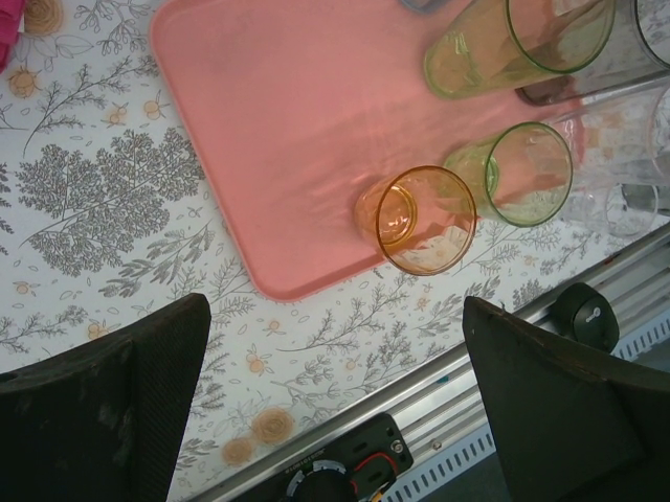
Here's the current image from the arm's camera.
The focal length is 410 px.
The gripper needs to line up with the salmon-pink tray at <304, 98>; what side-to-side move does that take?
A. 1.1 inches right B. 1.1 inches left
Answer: B
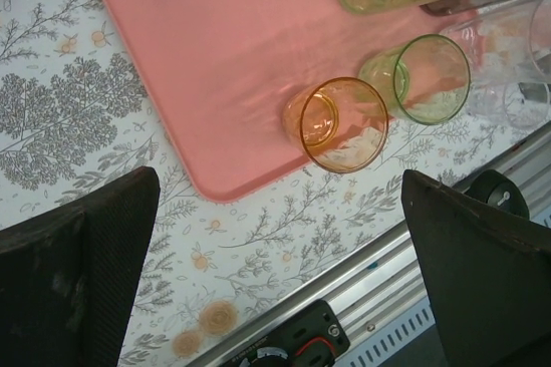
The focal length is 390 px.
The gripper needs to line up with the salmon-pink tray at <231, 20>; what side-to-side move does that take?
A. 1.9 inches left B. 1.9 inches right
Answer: A
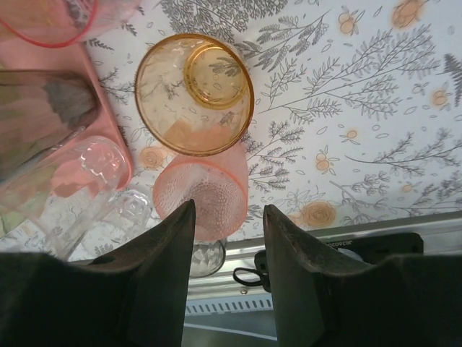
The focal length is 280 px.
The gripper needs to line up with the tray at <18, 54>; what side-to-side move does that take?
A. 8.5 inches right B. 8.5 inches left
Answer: B
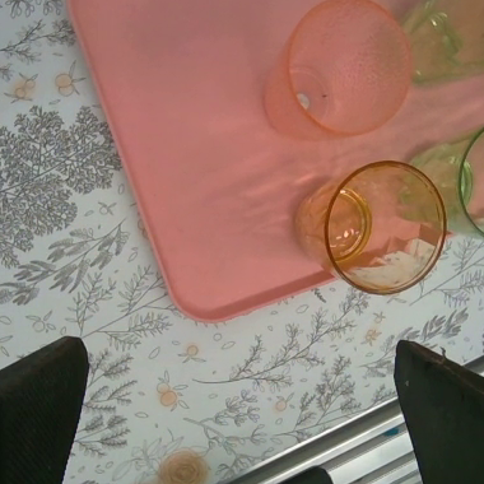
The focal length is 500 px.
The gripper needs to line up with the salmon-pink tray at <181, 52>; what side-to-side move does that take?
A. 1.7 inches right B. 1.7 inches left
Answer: B
